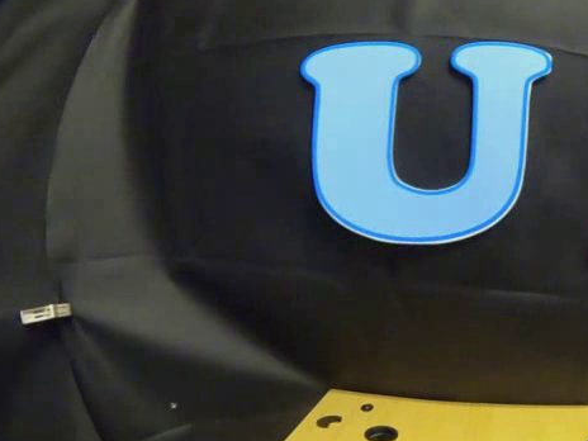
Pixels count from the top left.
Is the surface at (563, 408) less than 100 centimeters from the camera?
yep
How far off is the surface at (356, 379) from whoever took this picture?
~63.9 centimeters
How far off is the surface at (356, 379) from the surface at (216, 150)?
~48.0 centimeters
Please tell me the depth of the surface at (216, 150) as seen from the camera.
~63.6 centimeters
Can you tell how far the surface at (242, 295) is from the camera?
~66.4 centimeters
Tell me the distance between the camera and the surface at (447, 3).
~46.7 centimeters
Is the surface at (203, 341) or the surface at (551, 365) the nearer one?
the surface at (551, 365)
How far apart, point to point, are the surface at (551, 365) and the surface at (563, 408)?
~10.4 centimeters
